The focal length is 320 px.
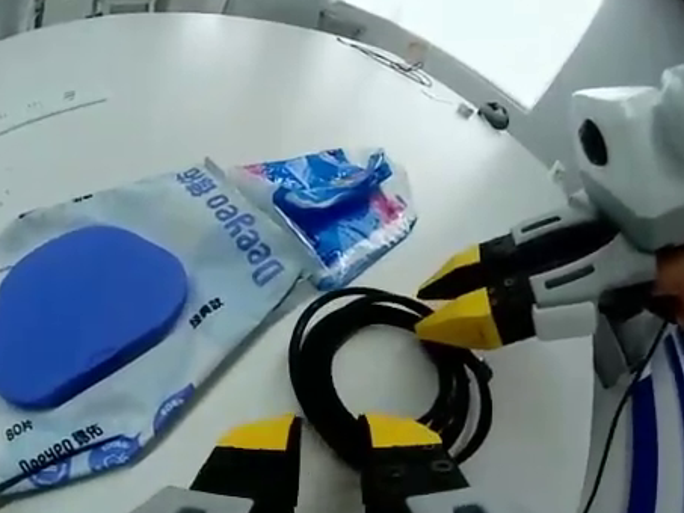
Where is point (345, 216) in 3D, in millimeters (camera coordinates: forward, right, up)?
(230, 2, 29)

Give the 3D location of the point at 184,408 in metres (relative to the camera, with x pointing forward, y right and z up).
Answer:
(0.111, -0.066, -0.063)

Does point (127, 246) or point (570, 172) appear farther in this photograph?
point (570, 172)

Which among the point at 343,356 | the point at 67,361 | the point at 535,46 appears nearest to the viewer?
the point at 67,361

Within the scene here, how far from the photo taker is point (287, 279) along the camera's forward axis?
157 mm

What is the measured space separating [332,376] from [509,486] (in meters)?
0.142

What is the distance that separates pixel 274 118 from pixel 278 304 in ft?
0.777

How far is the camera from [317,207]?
0.197m

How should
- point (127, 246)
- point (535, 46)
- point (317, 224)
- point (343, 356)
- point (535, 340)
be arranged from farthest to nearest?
point (535, 46), point (535, 340), point (317, 224), point (343, 356), point (127, 246)

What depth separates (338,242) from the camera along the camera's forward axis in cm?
21.1

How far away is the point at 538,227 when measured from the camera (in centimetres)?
16.3

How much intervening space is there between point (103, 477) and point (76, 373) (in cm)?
4.3

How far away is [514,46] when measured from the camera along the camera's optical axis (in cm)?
146.9

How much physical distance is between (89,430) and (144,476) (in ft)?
0.091

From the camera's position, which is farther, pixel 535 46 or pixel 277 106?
pixel 535 46

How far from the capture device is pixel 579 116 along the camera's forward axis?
11.1 centimetres

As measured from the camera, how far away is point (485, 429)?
0.141m

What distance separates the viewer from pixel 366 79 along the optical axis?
645mm

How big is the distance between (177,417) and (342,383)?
0.268 feet

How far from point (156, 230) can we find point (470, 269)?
0.176 m

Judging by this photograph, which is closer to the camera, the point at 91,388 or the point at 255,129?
the point at 91,388

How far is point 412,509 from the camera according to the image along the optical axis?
0.050 metres

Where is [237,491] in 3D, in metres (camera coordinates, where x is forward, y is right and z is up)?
(0.058, -0.025, -0.056)
